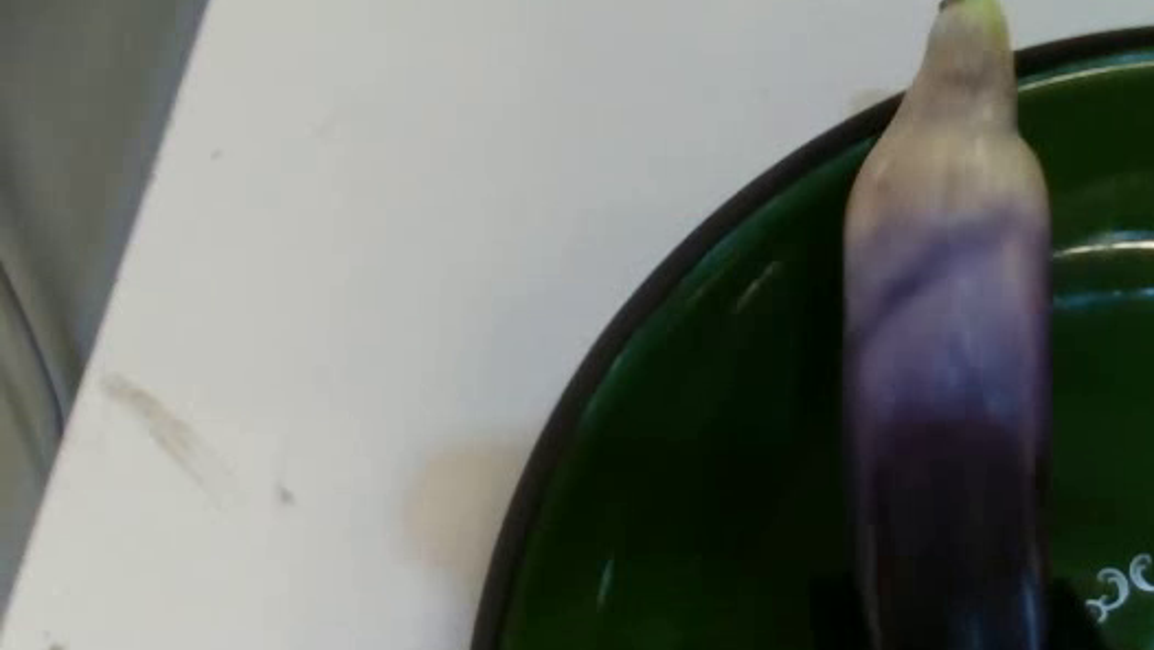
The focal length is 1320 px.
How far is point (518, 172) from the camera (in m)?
0.25
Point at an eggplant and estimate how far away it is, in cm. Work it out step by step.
Position in the image: (948, 396)
Endpoints: (844, 358), (1048, 361)
Size in pixels = √((1048 - 844)² + (361 - 358)²) = 204 px
Real size ≈ 2.4 cm
Distance = focal length · real size / size in pixels = 1320 · 2.4 / 204 = 15.5 cm
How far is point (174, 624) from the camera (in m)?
0.25
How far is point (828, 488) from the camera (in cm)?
22.9
